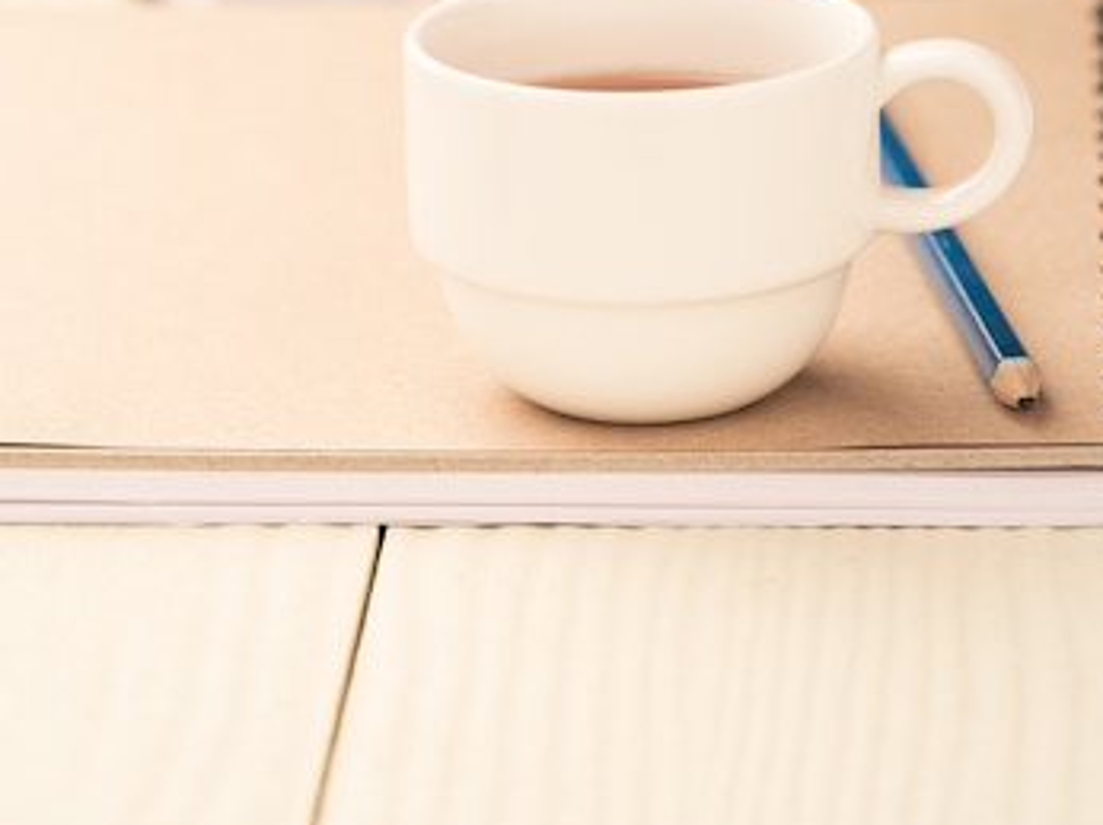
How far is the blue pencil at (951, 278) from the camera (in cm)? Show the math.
Edges: (879, 141), (1036, 406)
Real size across the line of sight ≈ 4.6 cm
Size in pixels = √((1036 − 879)² + (406 − 141)²) = 308 px
Focal length ≈ 4700 px
Distance = focal length × real size / size in pixels = 4700 × 4.6 / 308 = 70.2 cm
